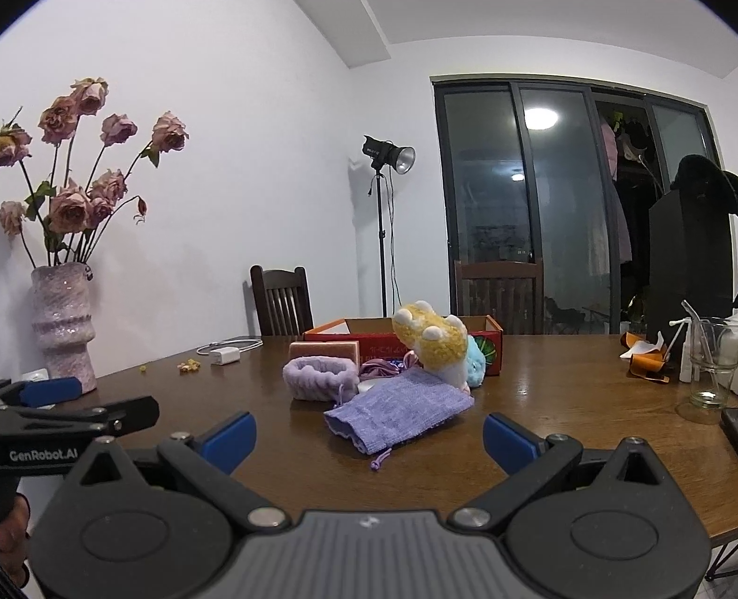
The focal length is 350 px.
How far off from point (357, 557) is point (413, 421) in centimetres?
28.6

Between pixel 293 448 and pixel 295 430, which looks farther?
pixel 295 430

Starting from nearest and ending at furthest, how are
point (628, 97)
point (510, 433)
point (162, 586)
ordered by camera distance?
point (162, 586) → point (510, 433) → point (628, 97)

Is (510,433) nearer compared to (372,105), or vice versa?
(510,433)

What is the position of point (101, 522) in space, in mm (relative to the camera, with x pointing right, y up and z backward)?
(-48, -38, -39)

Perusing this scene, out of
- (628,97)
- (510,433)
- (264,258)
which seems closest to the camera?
(510,433)

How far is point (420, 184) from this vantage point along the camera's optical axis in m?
2.15

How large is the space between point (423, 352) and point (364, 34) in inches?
90.25

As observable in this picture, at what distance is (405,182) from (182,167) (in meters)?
1.57

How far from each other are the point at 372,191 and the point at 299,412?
1990 millimetres

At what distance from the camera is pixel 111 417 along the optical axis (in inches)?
5.05

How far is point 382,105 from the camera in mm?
2167

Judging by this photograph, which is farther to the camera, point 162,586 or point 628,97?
point 628,97

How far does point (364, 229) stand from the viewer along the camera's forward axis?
7.414 feet

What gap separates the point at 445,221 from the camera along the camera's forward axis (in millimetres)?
2143

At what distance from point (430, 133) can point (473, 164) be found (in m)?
0.35

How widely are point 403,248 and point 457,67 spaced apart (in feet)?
4.58

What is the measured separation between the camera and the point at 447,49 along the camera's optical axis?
6.559 ft

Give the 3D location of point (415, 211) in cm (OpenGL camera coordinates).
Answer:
(29.1, 56.5, -216.8)

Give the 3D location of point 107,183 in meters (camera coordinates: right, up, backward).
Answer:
(-0.441, 0.211, -0.448)

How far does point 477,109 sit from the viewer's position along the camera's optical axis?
2099 mm

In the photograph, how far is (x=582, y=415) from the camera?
0.31 metres

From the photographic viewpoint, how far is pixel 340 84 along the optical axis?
6.626 feet
